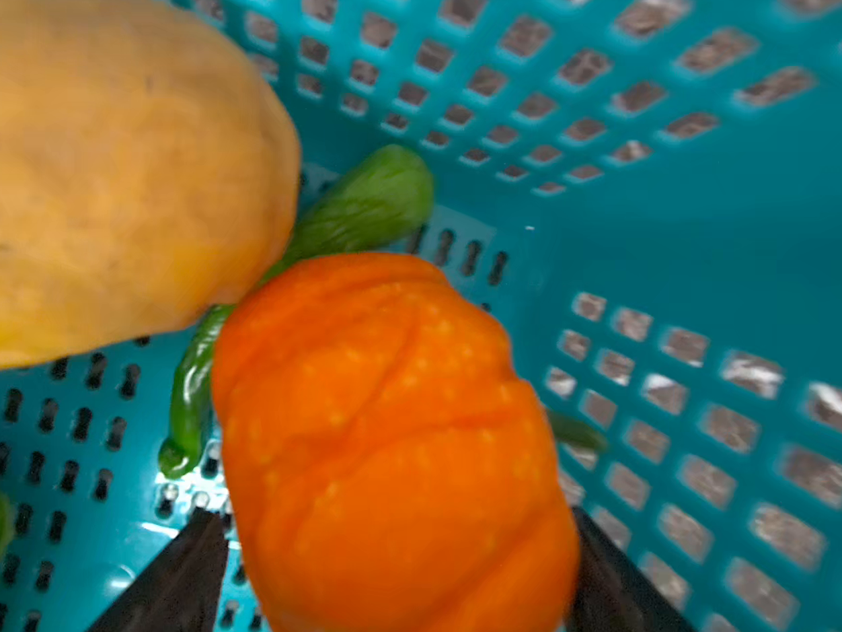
> gripper-frame offset to the ribbed orange toy vegetable located at (387, 432)? (Unit: mm) Use a full sentence.
Reaching the ribbed orange toy vegetable located at (387, 432) means the fingers travel 1 mm right, 41 mm up and 15 mm back.
